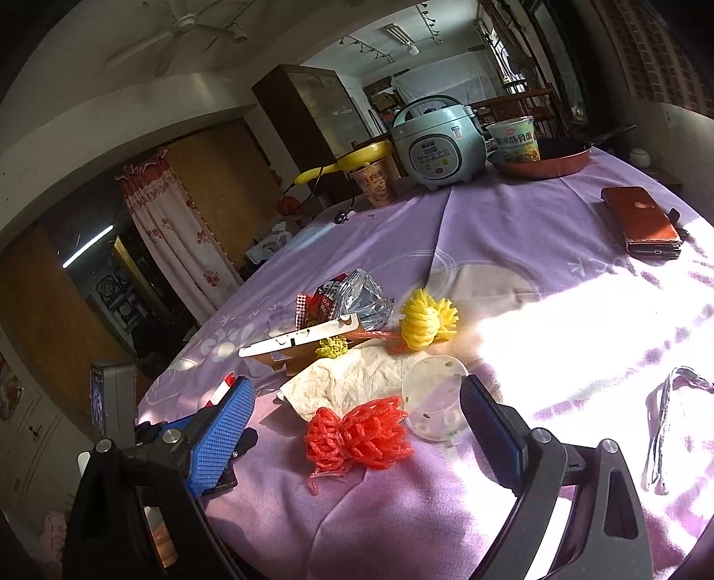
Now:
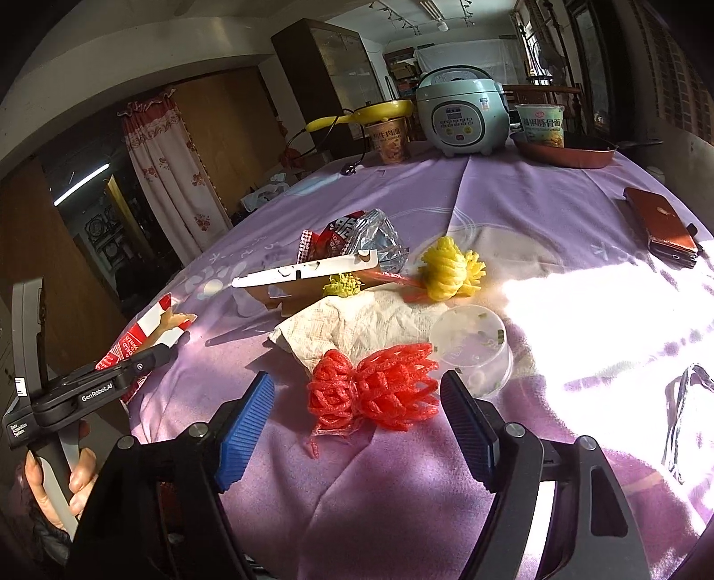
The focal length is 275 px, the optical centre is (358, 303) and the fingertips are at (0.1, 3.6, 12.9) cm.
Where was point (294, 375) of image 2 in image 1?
[299, 428]
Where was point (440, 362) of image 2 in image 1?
[410, 410]
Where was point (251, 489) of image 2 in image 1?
[269, 524]
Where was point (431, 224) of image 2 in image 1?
[415, 269]
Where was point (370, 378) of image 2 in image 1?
[351, 429]
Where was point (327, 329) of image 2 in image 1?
[321, 388]
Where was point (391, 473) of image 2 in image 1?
[376, 503]
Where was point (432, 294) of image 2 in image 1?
[411, 345]
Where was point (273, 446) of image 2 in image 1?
[284, 488]
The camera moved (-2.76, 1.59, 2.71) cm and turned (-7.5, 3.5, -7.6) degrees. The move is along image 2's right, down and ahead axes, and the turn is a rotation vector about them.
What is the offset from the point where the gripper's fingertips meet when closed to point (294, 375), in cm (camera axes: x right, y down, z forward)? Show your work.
Same point in image 1: (299, 428)
Lens distortion: too large to triangulate
Estimated depth ≈ 19.5 cm
Right of the camera ≈ -4.8 cm
Down from the camera ≈ 5.4 cm
Offset = (right, down, depth) - fingertips = (-4.8, 5.4, 19.5) - (0.1, 3.6, 12.9) = (-4.9, 1.8, 6.6) cm
Is that point where the fingertips would close? no
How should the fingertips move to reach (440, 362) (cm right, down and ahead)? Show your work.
Same point in image 1: (410, 410)
Lens distortion: small
Corrected for the turn = (410, 410) rotated by (7.5, -3.5, 7.6) degrees = (379, 374)
Parallax in x = 379 - 440 = -61 px
Pixels from centre = 379 - 358 = 21 px
Depth = (focal length * move right - pixels from centre * move ahead) / parallax = (275 * (-2.76) - 21 * 2.71) / (-61) = (-759 - 56.91) / (-61) = -815.91 / (-61) = 13.4 cm
Right of the camera ≈ 4.2 cm
Down from the camera ≈ 3.0 cm
Offset = (right, down, depth) - fingertips = (4.2, 3.0, 13.4) - (0.1, 3.6, 12.9) = (4.1, -0.6, 0.5) cm
Is that point where the fingertips would close? maybe
